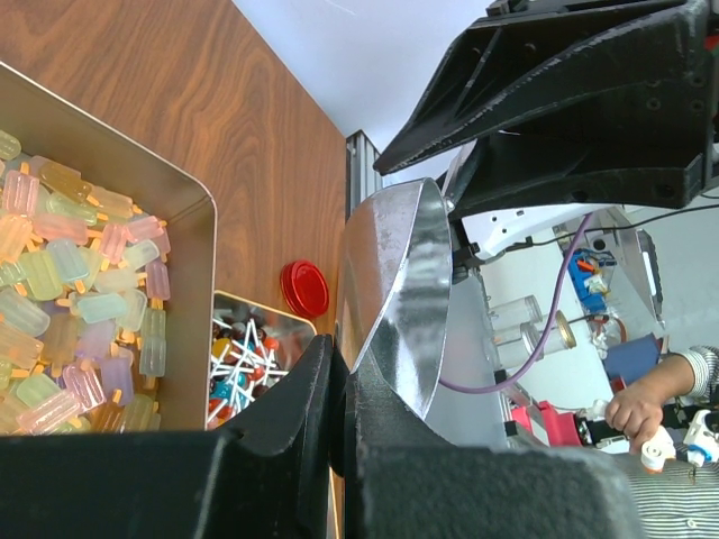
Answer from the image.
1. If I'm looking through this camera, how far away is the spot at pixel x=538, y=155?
20.6 centimeters
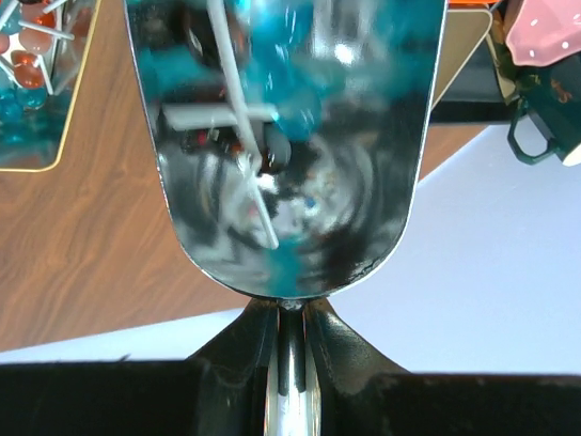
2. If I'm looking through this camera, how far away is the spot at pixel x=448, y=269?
61.2 centimeters
